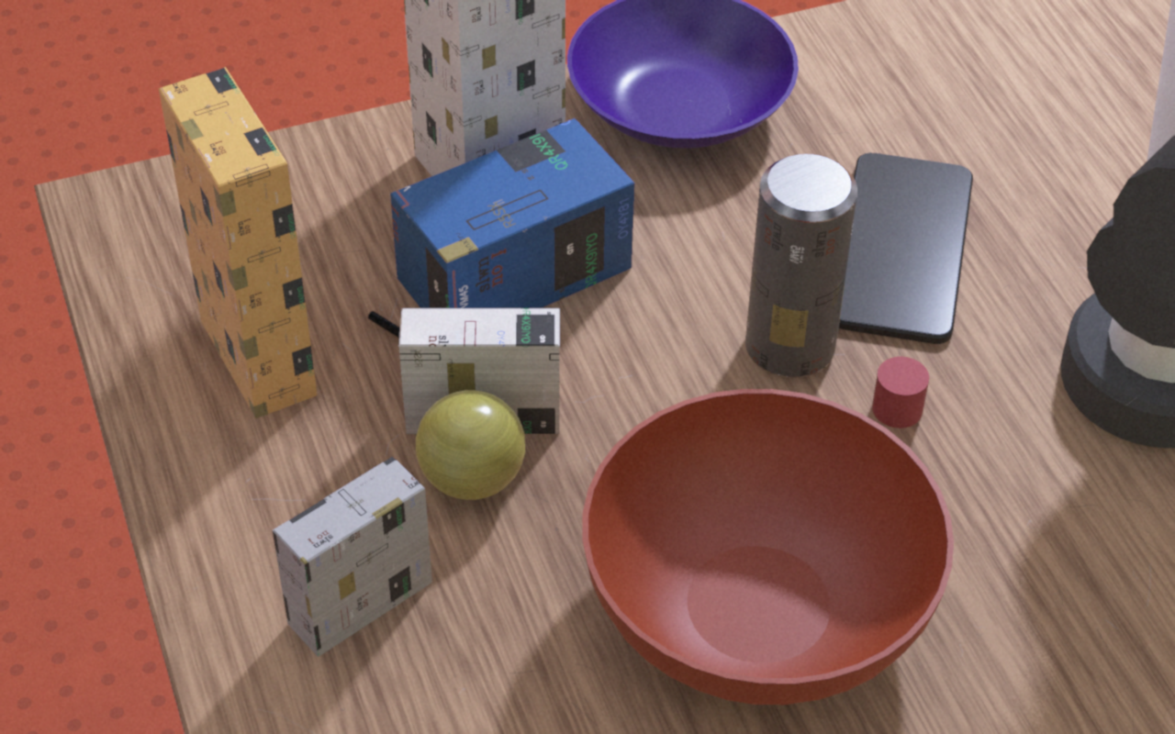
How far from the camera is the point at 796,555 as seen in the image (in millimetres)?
1154

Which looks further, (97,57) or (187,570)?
(97,57)

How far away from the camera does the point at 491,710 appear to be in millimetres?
1091

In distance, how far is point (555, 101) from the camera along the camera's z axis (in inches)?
51.31

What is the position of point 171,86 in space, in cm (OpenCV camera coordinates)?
(-22.1, -14.9, 113.7)

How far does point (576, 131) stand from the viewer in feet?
4.20

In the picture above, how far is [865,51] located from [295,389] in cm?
47.6

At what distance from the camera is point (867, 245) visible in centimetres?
130.8

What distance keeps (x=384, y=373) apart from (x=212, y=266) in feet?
0.41

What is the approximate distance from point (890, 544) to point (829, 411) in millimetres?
78

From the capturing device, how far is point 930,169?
135.4 centimetres

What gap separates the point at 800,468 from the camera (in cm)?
116.3

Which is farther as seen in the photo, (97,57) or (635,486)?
(97,57)

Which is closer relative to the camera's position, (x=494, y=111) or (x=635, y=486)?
(x=635, y=486)

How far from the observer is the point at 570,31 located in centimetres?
269.1

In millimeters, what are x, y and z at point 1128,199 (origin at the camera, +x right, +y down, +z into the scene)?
(243, -75, 961)

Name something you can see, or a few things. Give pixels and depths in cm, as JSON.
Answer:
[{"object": "cylinder", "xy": [900, 392], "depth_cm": 120.0}, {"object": "can", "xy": [800, 264], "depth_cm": 117.1}]

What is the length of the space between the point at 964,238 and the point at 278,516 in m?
0.46
